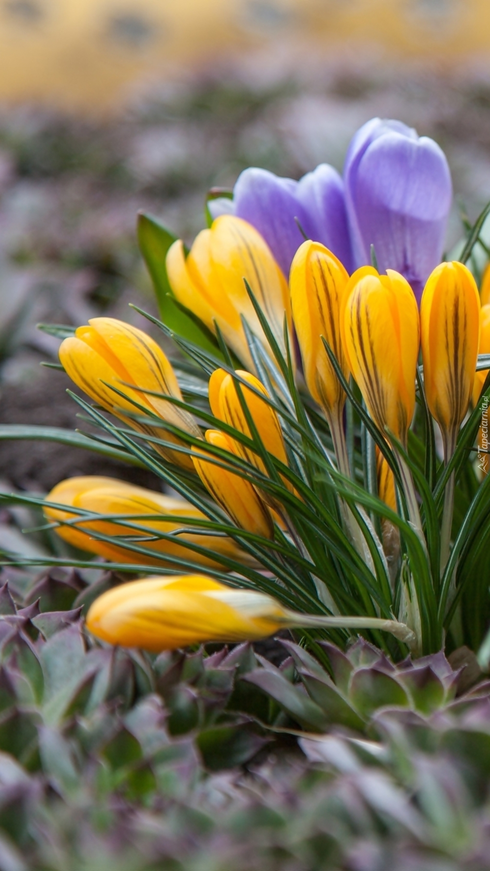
**The crocus bud at pixel (x=182, y=613) and the purple crocus flower at pixel (x=398, y=200): which is further from the camera? Return JSON.**
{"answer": "purple crocus flower"}

**Wider than 6 cm? I mean the purple crocus flower at pixel (x=398, y=200). Return JSON.**
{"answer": false}

**What depth does the camera see the striped petal at pixel (x=382, y=345) at? In centimeters, please. Return JSON.**
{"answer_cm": 22.9}

**What is the length of the striped petal at pixel (x=382, y=345) at its widest or tallest, whichever is longer? In centimeters, please. Return JSON.**
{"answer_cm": 3.5}

**Along whichever side is longest, how long is the crocus bud at pixel (x=182, y=613)? In centimeters, please. Return JSON.**
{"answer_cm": 3.6}

**What depth would a depth sensor at the camera report for the white stem at pixel (x=447, y=503)? In centimeters, please. Return JSON.**
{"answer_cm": 24.3}

**Looking at this photo, what's the depth of the crocus stem at pixel (x=347, y=471)? In centimeters, please. Return JSON.**
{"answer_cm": 25.2}

